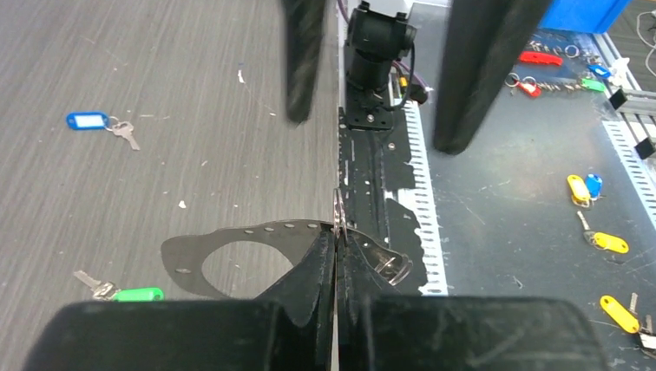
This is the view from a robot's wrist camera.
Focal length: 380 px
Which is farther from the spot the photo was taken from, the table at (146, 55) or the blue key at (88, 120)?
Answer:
the table
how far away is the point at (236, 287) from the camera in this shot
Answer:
roughly 40.8 centimetres
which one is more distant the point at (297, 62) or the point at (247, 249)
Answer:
the point at (247, 249)
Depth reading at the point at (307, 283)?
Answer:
roughly 9.3 centimetres
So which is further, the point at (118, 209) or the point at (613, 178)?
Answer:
the point at (613, 178)
